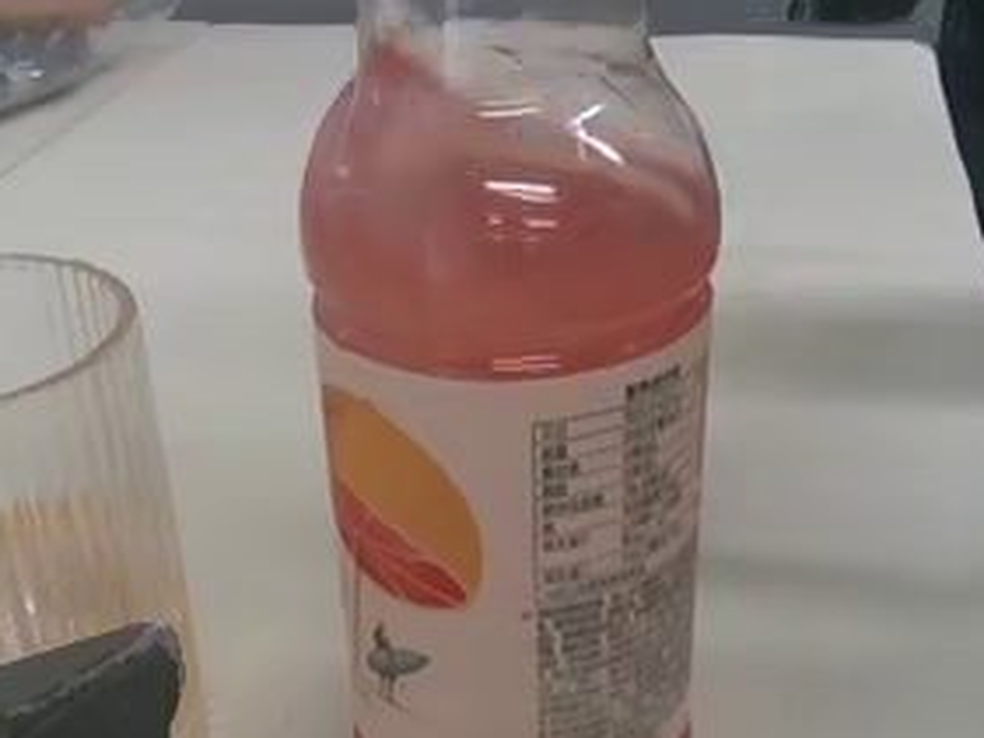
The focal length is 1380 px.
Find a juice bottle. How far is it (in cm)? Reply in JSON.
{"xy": [509, 183], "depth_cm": 18.5}
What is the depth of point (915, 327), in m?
0.432
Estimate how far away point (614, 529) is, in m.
0.203
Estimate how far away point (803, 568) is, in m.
0.325
